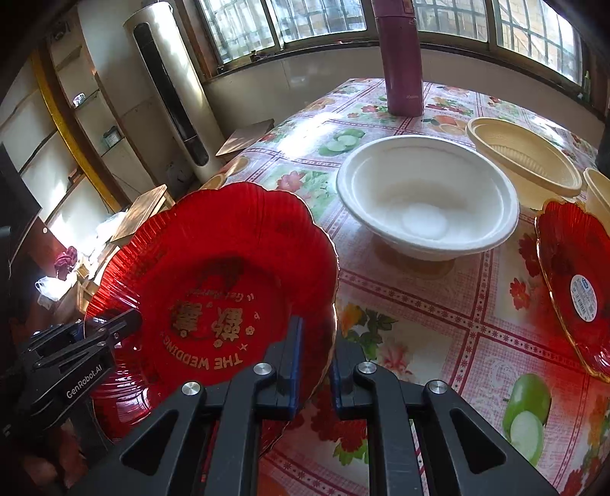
spatial distance the white bowl at (x=427, y=202) to the spot at pixel (x=460, y=96) (centimeters):
41.9
table position in the image:
(x=419, y=305)
depth reading for the spot at pixel (x=286, y=253) (centimeters):
15.5
depth separation the spot at pixel (x=462, y=433) to the spot at pixel (x=241, y=94) (centimeters):
126.5
